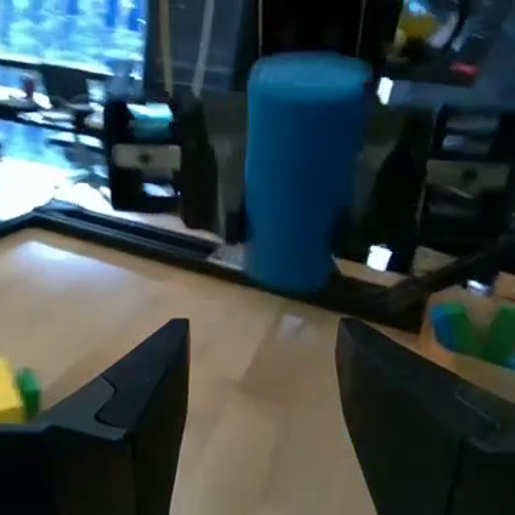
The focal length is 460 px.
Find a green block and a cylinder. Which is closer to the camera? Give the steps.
Green block: at (26, 381), depth ≈ 34.4 cm
Cylinder: at (306, 85), depth ≈ 10.8 cm
Compare the depths: 10.8 < 34.4
Closer: cylinder
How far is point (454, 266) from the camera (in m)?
0.504
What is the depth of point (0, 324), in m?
0.457
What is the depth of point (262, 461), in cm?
34.2
